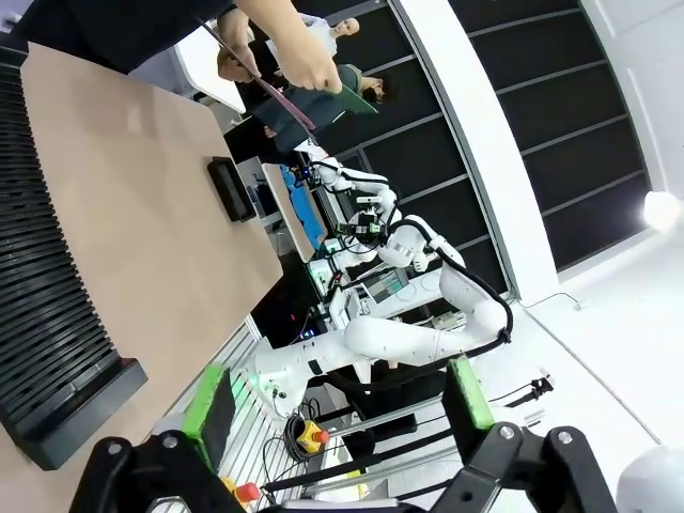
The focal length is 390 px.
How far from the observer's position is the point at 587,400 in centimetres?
274.2

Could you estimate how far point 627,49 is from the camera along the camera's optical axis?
3624mm

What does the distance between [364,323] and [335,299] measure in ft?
4.397

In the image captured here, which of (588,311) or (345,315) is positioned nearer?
(345,315)

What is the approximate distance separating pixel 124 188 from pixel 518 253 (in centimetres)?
484.6

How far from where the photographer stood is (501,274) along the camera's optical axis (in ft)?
16.616

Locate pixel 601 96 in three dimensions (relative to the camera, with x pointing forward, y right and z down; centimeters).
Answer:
(428.6, 371.8, -236.9)

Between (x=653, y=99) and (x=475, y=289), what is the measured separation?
5157 millimetres

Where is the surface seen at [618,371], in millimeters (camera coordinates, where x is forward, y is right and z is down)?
(2793, 2528, 994)

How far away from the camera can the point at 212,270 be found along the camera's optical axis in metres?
0.770

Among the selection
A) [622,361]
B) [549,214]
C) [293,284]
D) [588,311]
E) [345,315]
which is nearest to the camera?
[293,284]

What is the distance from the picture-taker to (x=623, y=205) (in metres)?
4.632

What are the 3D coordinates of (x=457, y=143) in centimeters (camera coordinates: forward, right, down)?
(465.9, 149.9, -152.2)

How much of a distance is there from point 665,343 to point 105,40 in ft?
14.017

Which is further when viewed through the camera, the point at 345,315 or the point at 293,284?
the point at 345,315

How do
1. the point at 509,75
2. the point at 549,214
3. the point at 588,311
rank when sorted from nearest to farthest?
the point at 588,311 < the point at 509,75 < the point at 549,214

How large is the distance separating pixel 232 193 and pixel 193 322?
0.460m

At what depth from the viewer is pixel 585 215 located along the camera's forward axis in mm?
4713

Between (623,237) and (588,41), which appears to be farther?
(623,237)

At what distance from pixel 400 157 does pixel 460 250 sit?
57.84 inches

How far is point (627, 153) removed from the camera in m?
4.434

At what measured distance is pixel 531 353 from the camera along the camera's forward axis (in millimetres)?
3837

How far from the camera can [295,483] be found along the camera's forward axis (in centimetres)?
73.8
